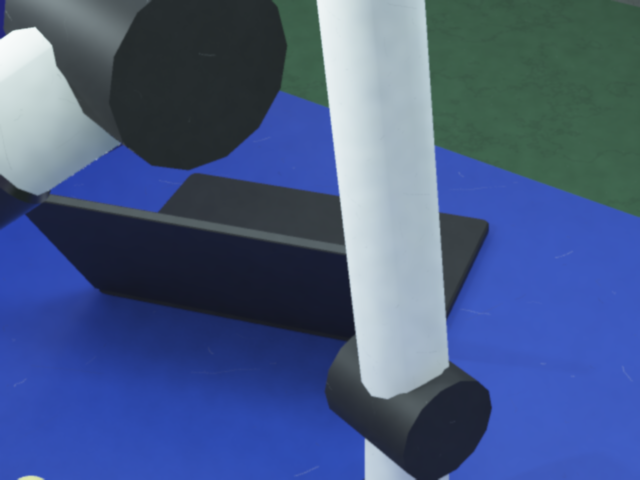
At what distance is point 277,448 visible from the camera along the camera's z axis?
1103 millimetres

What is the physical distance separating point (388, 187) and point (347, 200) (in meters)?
0.03

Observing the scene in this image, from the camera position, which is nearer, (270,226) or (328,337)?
(328,337)

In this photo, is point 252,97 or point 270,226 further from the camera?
point 270,226

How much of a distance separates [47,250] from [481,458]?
505 mm

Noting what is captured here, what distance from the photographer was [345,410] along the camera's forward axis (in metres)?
0.93

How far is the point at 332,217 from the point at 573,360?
30.3 centimetres

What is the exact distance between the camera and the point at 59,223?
3.744ft

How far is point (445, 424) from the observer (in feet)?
2.95

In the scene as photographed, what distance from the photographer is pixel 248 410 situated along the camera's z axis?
1144mm

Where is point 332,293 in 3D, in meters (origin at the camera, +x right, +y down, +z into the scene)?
(0.010, 0.043, 1.115)

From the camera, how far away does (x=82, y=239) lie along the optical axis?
1164mm

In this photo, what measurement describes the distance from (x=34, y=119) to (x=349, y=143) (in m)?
0.30

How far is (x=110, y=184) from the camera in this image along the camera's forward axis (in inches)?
57.62

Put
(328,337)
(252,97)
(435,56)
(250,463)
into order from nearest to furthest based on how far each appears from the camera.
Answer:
(252,97) < (250,463) < (328,337) < (435,56)

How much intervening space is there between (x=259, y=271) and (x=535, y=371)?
256 mm

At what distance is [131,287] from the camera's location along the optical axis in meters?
1.25

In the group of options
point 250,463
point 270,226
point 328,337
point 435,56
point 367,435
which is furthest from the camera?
point 435,56

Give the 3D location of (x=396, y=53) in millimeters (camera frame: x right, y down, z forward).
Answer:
(41, -101, 747)

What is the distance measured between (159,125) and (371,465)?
0.49 metres

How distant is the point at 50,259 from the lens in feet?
4.41

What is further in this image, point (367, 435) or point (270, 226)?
point (270, 226)

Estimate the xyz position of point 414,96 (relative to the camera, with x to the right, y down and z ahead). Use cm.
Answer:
(5.3, -8.0, 76.9)
